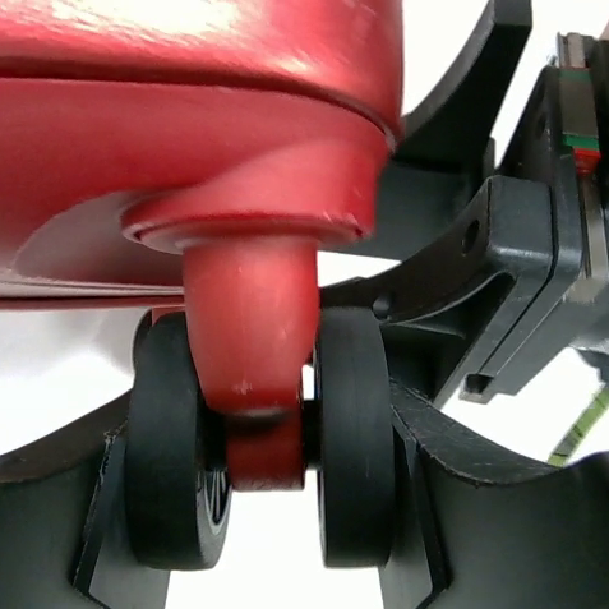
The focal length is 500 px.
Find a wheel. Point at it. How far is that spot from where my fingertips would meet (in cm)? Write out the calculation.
Where the fingertips would meet: pixel (276, 368), depth: about 14.9 cm
Wheel: pixel (178, 498), depth: about 8.7 cm
Forward = object depth - fingertip depth = 8.7 - 14.9 = -6.2 cm
Right of the fingertips: about -1.5 cm
Down from the fingertips: about 1.6 cm
Total distance = sqrt(forward^2 + right^2 + down^2) = sqrt((-6.2)^2 + (-1.5)^2 + 1.6^2) = 6.6 cm
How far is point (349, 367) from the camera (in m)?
0.10
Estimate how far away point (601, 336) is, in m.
0.13
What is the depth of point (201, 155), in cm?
7.3
